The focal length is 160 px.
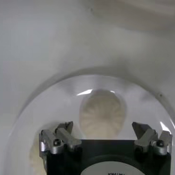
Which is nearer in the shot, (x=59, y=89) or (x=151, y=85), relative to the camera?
(x=59, y=89)

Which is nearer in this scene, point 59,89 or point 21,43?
point 59,89

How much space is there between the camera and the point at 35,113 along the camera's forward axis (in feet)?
0.913

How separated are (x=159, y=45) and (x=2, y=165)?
384mm

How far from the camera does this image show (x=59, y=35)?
321 millimetres

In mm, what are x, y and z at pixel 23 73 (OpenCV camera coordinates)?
(-126, -27, 312)

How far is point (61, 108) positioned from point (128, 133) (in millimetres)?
133

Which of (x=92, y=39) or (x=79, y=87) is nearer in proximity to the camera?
(x=79, y=87)

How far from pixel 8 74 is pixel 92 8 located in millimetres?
218

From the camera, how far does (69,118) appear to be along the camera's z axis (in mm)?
291

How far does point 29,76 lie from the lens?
1.022 feet

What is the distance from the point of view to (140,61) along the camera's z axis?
312mm

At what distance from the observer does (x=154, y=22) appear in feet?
1.056

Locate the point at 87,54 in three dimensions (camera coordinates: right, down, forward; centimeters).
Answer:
(0.0, -6.7, 31.6)

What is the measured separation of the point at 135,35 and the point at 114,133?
202 millimetres

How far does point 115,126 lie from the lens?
0.950ft

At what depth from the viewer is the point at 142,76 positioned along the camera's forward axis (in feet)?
1.012

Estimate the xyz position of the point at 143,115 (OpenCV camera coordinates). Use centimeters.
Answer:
(10.6, 5.2, 28.7)

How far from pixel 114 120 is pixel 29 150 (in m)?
0.162

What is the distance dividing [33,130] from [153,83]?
0.805ft

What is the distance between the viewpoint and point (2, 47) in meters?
0.320
